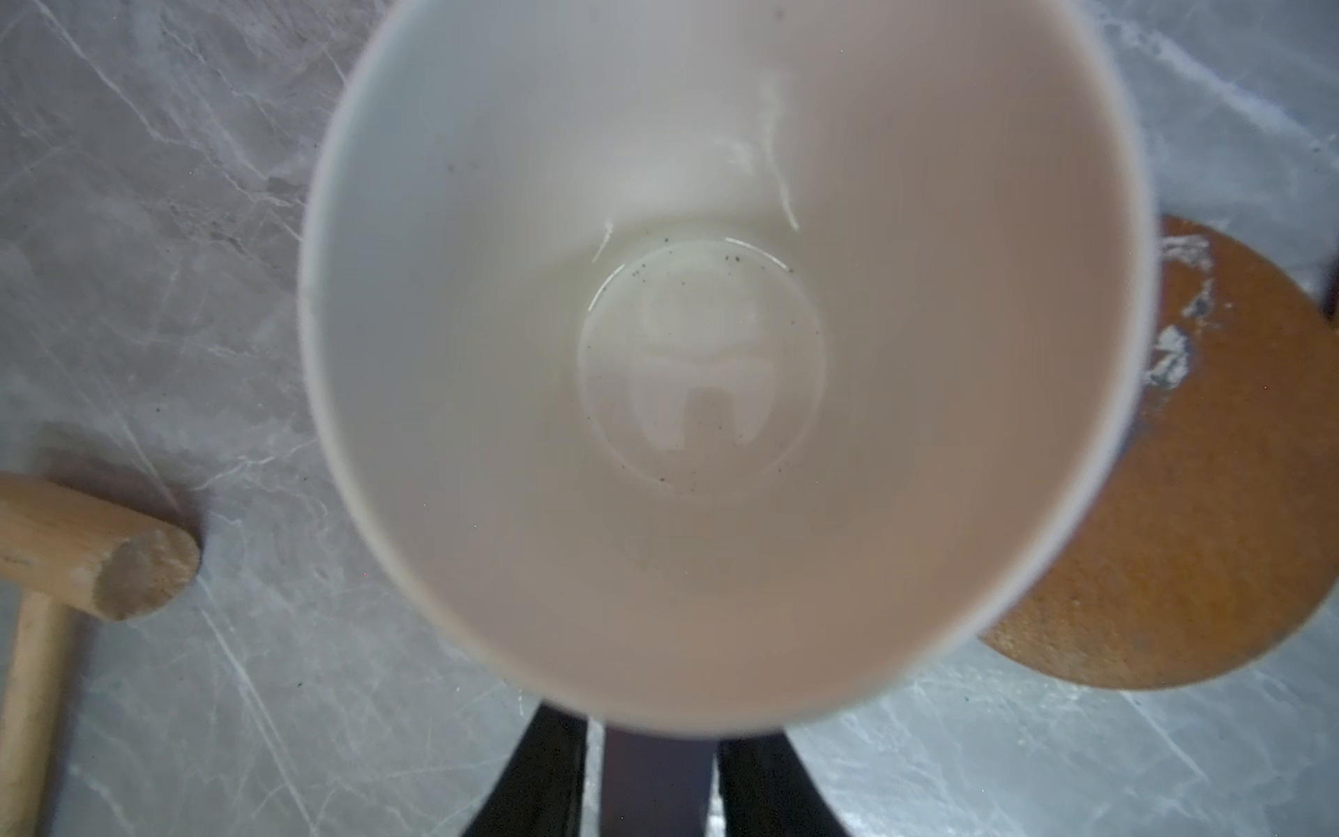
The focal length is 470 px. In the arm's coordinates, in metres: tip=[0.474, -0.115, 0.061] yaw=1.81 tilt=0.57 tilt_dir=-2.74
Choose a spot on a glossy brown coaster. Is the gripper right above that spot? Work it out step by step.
Glossy brown coaster: pixel (1197, 568)
Going straight down, the gripper lands at: (656, 675)
Gap right in the image ~ 0.127 m
Gap up in the image ~ 0.016 m
Image right, in the arm's axes = (cos(yaw), sin(yaw)) = (cos(1.81), sin(1.81)) = (-0.237, 0.972)
Image up, in the arm's axes = (-sin(yaw), cos(yaw)) = (-0.972, -0.237)
Move = gap right * image right + gap up * image up = 0.127 * (-0.237, 0.972) + 0.016 * (-0.972, -0.237) = (-0.046, 0.120) m
New position = tip + move = (0.474, -0.115) + (-0.046, 0.120) = (0.428, 0.005) m
Distance to move = sqrt((-0.046)**2 + 0.120**2) = 0.129 m
Lined up (within 0.02 m)? 0.129 >= 0.02, so no
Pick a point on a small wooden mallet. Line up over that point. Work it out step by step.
Small wooden mallet: pixel (104, 573)
Going straight down, the gripper lands at: (656, 675)
Gap right in the image ~ -0.161 m
Gap up in the image ~ 0.010 m
Image right, in the arm's axes = (cos(yaw), sin(yaw)) = (cos(1.81), sin(1.81)) = (-0.237, 0.972)
Image up, in the arm's axes = (-sin(yaw), cos(yaw)) = (-0.972, -0.237)
Move = gap right * image right + gap up * image up = -0.161 * (-0.237, 0.972) + 0.010 * (-0.972, -0.237) = (0.028, -0.159) m
New position = tip + move = (0.474, -0.115) + (0.028, -0.159) = (0.502, -0.274) m
Distance to move = sqrt(0.028**2 + (-0.159)**2) = 0.161 m
Already lined up (within 0.02 m)? 0.161 >= 0.02, so no
